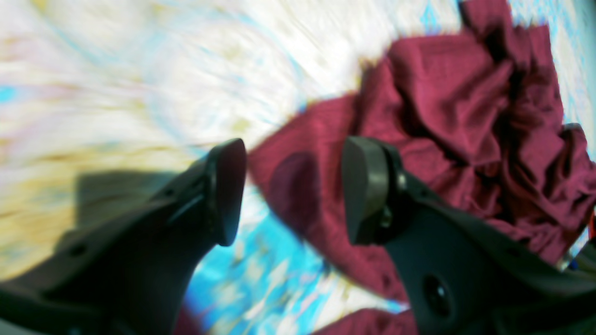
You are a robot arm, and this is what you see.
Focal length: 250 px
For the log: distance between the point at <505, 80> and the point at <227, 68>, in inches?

12

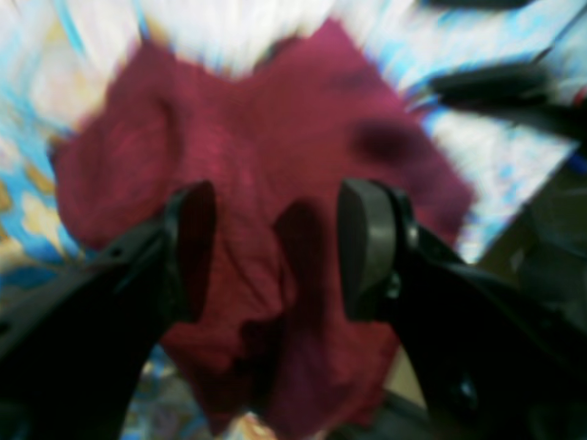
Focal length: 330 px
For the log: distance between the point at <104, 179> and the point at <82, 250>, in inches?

1

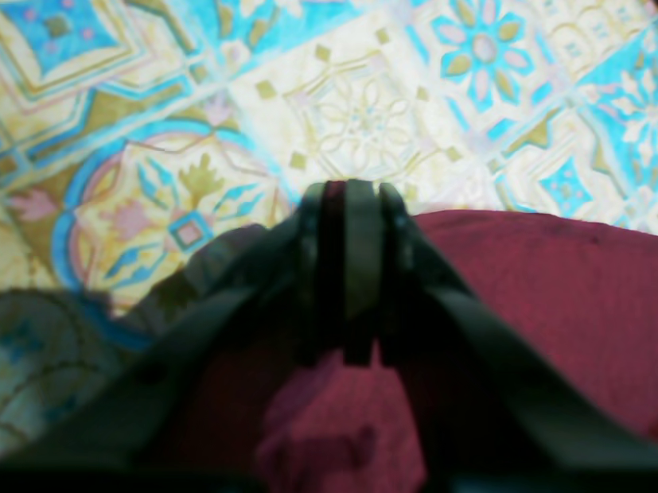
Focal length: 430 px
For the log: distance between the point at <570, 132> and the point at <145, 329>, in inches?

9

